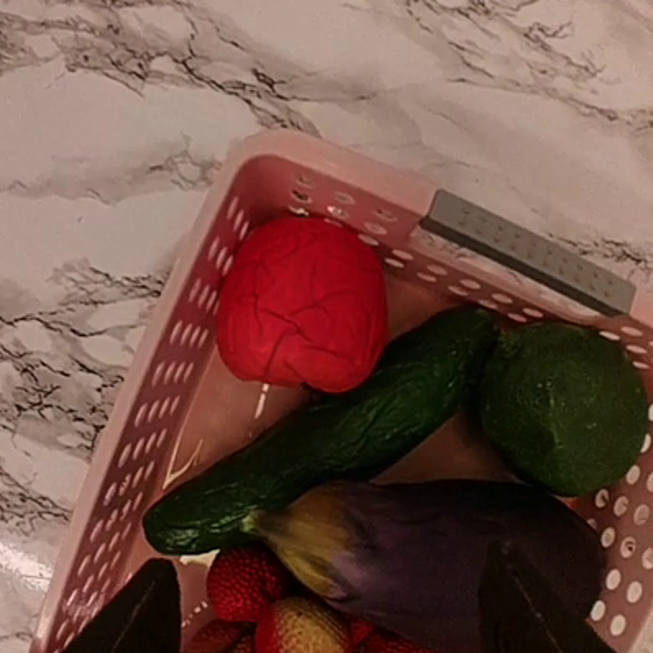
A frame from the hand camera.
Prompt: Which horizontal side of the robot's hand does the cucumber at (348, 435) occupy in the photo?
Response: right

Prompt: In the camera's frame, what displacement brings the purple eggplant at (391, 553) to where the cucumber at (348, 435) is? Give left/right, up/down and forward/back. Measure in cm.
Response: left by 1.2 cm; up by 3.1 cm; forward by 3.9 cm

